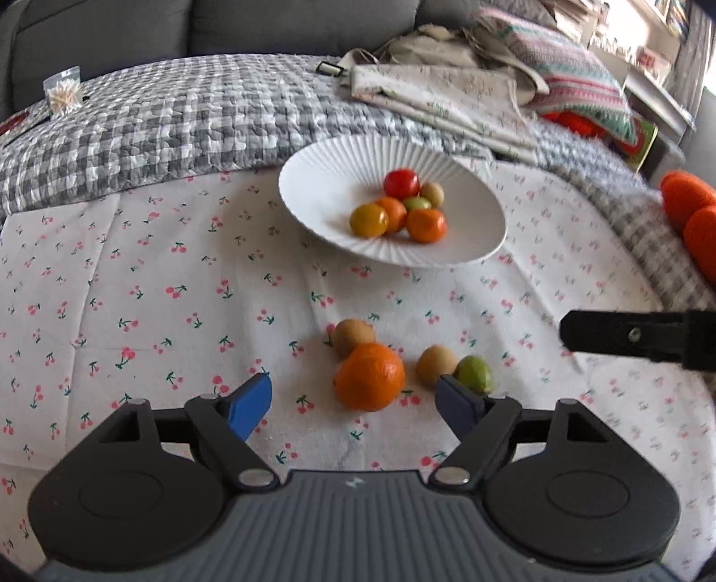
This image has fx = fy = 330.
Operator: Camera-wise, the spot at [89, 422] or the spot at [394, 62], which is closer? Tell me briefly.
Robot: The spot at [89, 422] is nearer the lens.
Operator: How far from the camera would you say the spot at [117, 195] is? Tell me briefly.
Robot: 29.3 centimeters or so.
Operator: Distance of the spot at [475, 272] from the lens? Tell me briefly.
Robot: About 29.5 centimeters from the camera.
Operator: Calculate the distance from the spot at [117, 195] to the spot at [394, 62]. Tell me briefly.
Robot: Around 57.0 centimeters.
